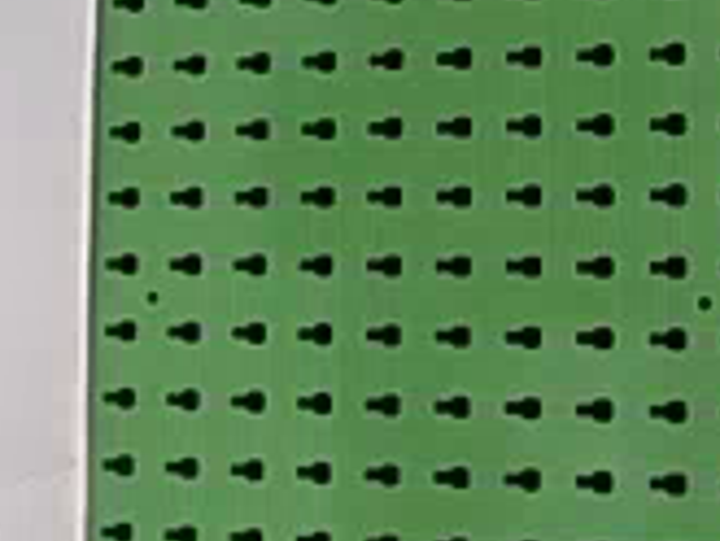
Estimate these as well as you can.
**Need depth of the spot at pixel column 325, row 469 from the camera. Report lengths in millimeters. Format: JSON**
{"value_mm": 691}

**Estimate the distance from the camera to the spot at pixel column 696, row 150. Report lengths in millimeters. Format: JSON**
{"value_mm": 638}

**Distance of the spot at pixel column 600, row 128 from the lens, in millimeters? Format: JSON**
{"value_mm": 658}

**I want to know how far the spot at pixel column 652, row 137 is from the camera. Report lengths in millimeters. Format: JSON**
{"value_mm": 644}

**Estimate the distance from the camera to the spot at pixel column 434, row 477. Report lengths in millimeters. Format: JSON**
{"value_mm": 670}

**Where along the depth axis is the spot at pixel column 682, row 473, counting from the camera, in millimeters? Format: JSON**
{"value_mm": 635}

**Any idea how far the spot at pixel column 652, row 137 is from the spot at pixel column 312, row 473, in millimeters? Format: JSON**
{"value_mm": 341}

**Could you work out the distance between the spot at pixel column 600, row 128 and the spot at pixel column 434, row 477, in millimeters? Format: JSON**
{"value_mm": 274}

